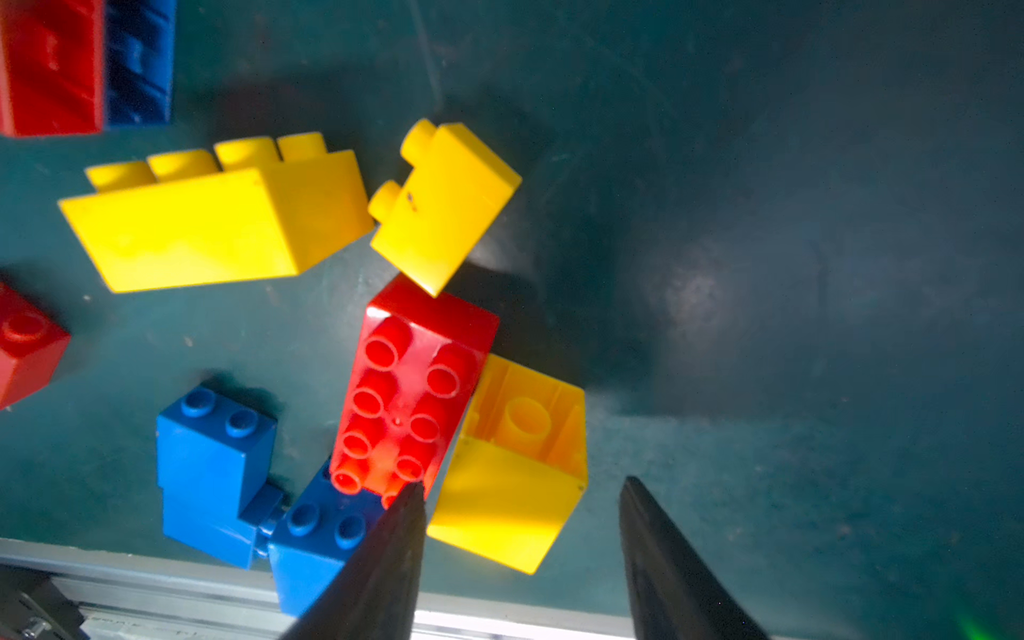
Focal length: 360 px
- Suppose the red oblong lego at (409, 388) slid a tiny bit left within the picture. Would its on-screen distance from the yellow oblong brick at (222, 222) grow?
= no
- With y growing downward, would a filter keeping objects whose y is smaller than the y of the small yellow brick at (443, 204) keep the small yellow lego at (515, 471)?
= no
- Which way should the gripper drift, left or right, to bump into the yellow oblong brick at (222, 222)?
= left
